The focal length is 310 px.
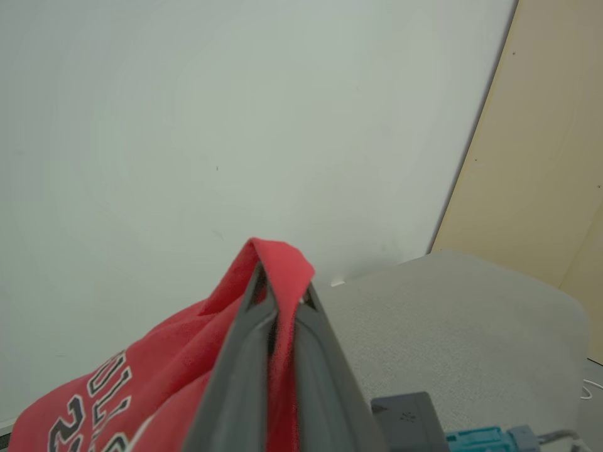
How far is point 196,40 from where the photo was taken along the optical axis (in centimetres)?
57.8

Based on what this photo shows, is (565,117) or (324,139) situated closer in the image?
(324,139)

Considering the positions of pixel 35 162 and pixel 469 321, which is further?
pixel 469 321

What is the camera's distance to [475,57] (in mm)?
1422

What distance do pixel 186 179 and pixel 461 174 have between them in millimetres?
1412

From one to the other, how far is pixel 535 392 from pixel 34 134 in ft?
3.148

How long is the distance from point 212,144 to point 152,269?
0.309 m

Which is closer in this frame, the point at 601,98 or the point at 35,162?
the point at 35,162

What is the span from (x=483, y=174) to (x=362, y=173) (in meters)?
0.766

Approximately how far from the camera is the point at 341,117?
3.068 ft

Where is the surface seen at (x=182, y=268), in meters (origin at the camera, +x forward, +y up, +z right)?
(0.706, -0.102, -0.284)

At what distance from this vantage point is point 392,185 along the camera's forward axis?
127.8 cm

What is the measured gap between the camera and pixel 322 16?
0.774 m

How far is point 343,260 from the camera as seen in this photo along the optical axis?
3.951 feet

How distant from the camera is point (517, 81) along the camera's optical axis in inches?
54.82

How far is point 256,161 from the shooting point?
0.765m

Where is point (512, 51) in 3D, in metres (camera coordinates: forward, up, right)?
(1.391, 0.752, 0.909)
